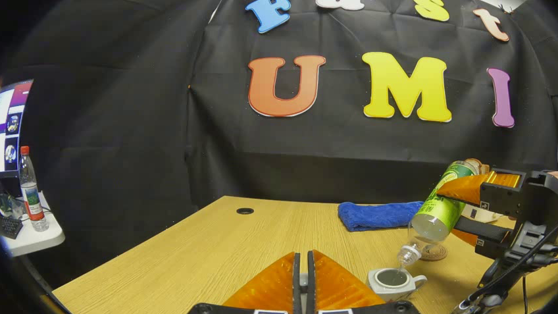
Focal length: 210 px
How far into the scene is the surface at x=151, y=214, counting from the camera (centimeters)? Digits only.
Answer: 66.7
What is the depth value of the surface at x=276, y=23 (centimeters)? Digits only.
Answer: 78.3
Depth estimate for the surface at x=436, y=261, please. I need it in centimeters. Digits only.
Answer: 26.7
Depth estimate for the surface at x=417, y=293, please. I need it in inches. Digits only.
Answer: 7.6
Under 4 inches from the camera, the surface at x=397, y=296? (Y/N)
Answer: N.
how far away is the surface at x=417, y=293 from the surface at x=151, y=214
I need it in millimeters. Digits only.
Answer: 839
